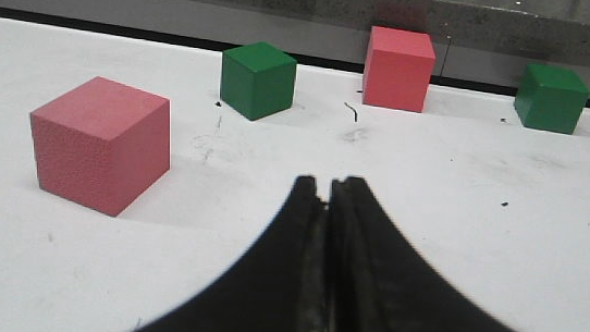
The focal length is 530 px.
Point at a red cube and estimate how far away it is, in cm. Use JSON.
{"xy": [101, 136], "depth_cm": 31.6}
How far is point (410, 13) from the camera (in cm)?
54.6
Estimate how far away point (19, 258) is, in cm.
30.1
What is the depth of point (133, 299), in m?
0.289
